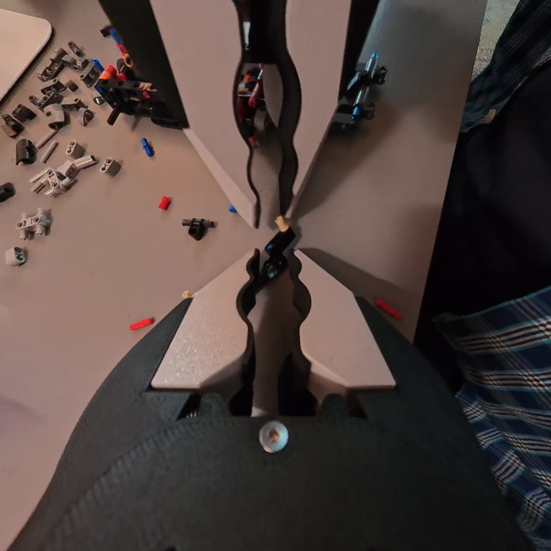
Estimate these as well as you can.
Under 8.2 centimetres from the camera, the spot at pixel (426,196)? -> No
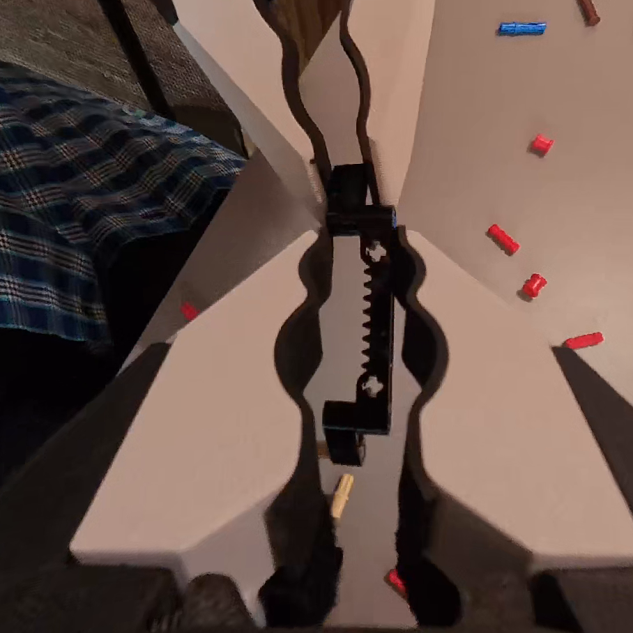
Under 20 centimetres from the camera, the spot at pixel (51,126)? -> No
